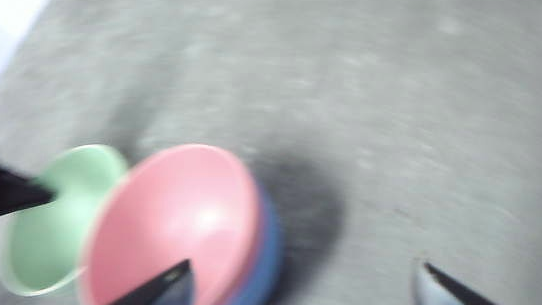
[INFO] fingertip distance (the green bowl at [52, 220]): 41.5cm
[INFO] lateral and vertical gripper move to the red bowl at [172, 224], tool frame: left: 11.5cm / down: 10.5cm
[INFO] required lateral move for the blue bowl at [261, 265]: left
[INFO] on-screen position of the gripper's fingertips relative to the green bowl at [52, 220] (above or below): below
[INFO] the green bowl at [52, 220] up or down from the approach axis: down
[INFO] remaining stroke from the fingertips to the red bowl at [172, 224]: 24.2cm
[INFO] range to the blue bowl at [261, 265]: 30.3cm
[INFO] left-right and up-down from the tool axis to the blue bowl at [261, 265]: left: 2.8cm / down: 8.9cm
